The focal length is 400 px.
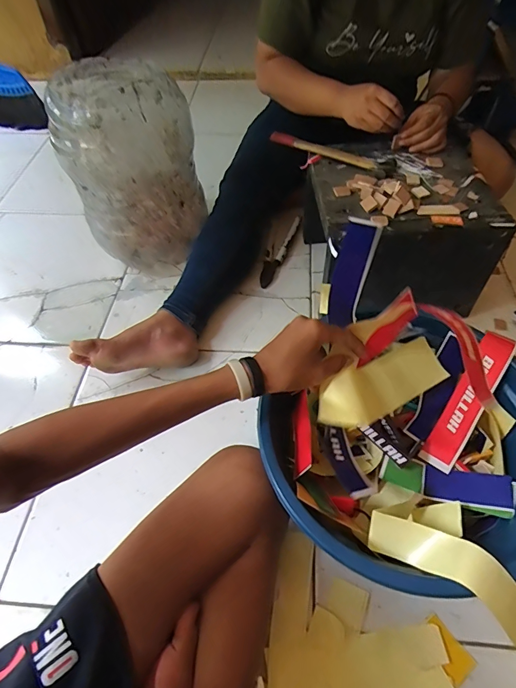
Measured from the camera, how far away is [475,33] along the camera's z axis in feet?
2.62

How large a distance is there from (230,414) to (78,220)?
69.8cm

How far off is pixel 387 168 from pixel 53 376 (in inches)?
28.24

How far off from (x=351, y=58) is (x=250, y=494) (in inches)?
32.37

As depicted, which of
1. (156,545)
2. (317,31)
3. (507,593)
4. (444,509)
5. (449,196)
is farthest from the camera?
(317,31)

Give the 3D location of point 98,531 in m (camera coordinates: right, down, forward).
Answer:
(-0.222, 0.262, 0.556)

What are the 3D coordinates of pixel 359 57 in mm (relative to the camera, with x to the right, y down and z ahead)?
(198, -560, 780)

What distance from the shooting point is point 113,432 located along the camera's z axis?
0.40 meters

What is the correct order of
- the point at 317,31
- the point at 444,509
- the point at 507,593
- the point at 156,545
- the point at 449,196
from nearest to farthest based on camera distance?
the point at 507,593 < the point at 156,545 < the point at 444,509 < the point at 449,196 < the point at 317,31

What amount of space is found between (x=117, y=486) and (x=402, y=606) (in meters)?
0.41

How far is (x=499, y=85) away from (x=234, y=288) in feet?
2.87

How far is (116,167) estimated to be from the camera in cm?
64.3

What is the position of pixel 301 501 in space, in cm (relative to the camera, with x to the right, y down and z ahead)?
(4.9, 17.6, 44.7)

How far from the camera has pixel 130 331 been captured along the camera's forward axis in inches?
25.58

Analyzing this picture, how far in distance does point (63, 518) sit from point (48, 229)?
2.695 ft

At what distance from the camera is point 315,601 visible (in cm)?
48.8

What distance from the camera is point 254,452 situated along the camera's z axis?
1.618ft

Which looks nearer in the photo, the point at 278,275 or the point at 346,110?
the point at 346,110

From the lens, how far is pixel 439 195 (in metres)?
0.63

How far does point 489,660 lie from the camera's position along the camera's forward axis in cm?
46.0

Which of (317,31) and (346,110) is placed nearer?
(346,110)

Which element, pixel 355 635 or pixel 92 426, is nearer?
pixel 92 426

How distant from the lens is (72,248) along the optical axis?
107.1cm
